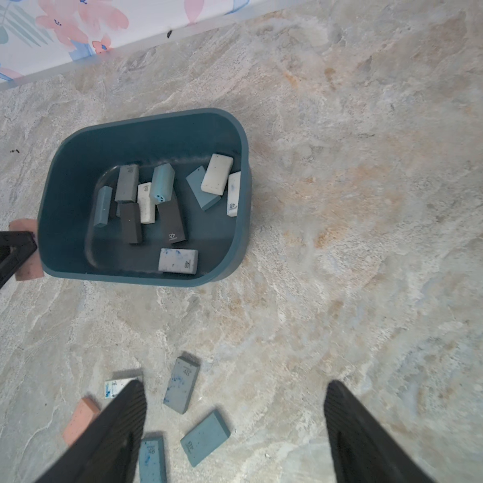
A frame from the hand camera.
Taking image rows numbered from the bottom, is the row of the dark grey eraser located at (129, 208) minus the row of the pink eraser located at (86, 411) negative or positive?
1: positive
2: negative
1
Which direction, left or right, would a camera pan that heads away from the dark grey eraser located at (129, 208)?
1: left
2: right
2
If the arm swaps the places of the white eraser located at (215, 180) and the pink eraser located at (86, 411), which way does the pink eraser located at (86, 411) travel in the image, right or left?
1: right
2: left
1
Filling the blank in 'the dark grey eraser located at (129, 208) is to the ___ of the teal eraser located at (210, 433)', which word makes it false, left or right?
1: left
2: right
2
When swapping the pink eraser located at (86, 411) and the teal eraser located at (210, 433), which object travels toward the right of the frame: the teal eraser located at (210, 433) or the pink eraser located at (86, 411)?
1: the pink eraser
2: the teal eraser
1
